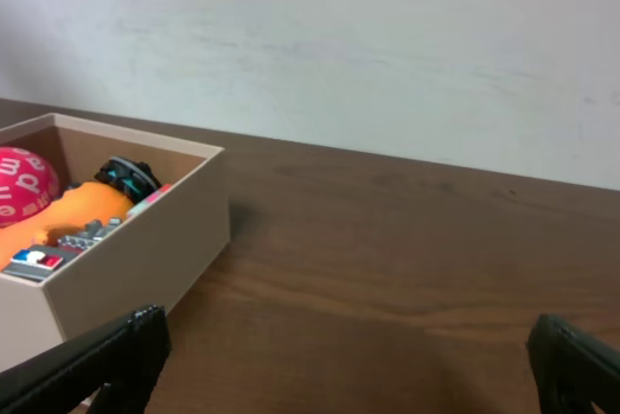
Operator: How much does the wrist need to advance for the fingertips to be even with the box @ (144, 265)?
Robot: approx. 14.4 cm
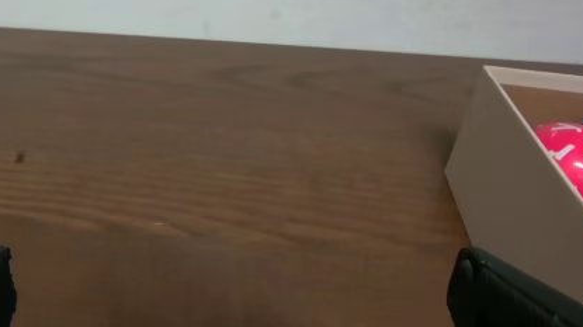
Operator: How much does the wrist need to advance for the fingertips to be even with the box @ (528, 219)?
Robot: approx. 13.2 cm
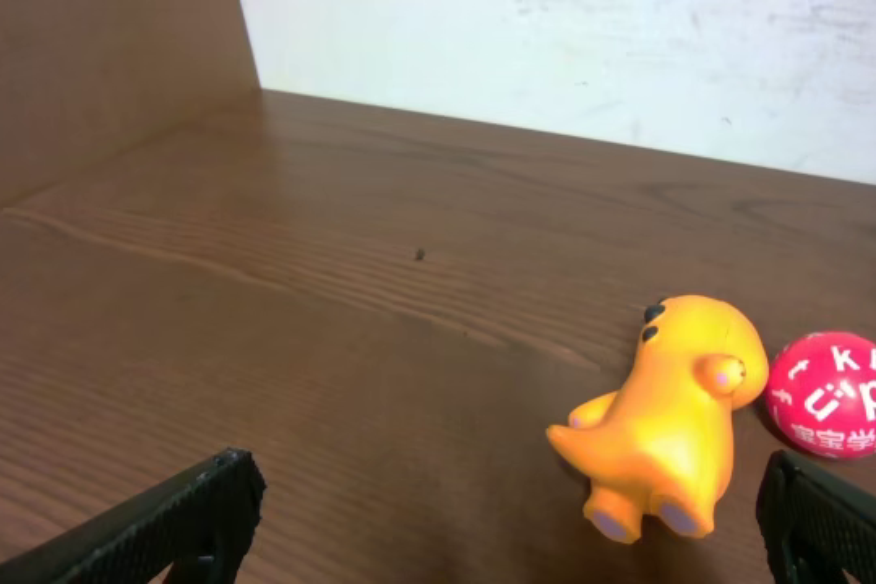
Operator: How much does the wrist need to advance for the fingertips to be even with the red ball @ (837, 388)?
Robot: approx. 13.0 cm
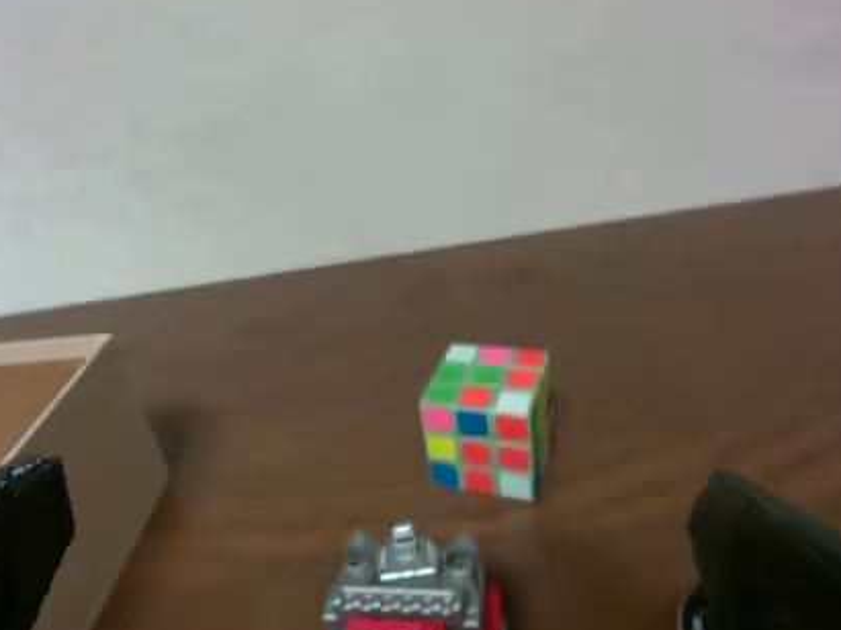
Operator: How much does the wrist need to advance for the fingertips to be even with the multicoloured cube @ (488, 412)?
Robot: approx. 18.8 cm
